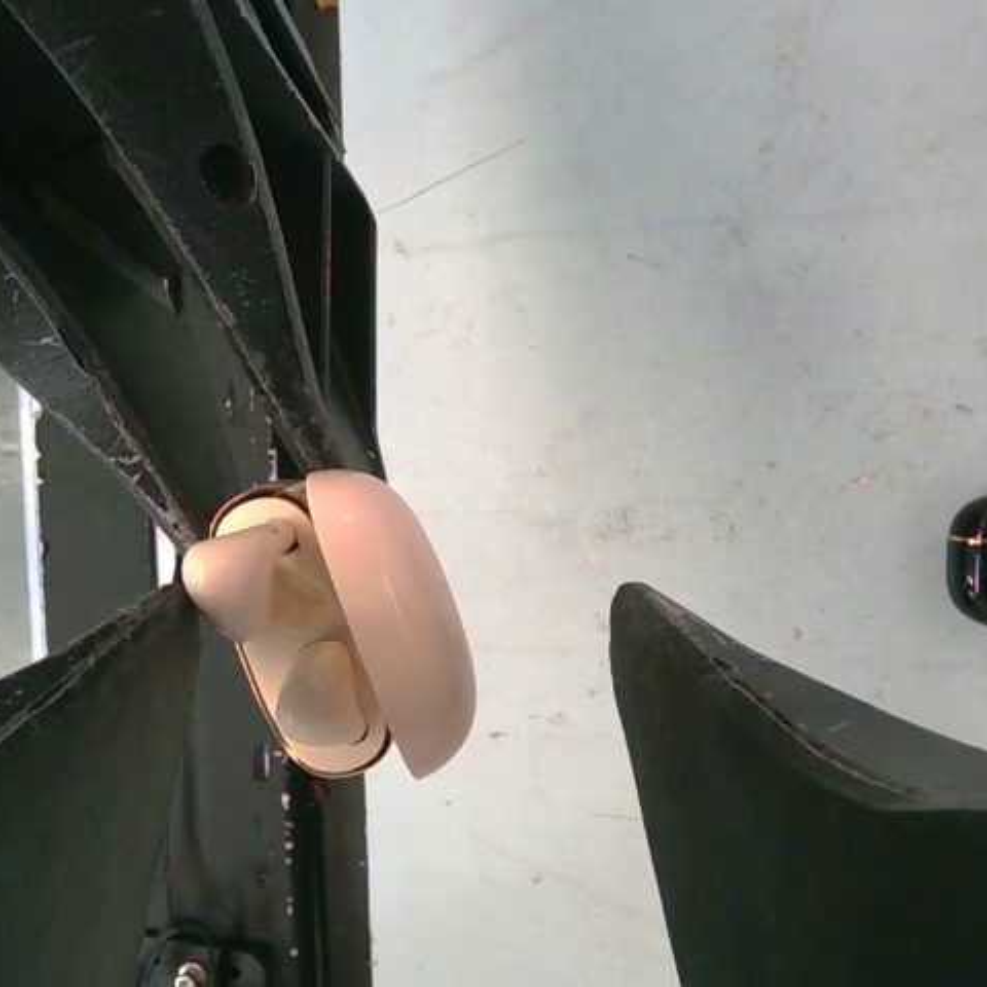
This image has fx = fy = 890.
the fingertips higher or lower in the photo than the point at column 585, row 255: lower
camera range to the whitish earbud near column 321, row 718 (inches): 5.9
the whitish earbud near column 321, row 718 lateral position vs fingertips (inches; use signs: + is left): 0.5
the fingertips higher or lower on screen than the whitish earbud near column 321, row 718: higher
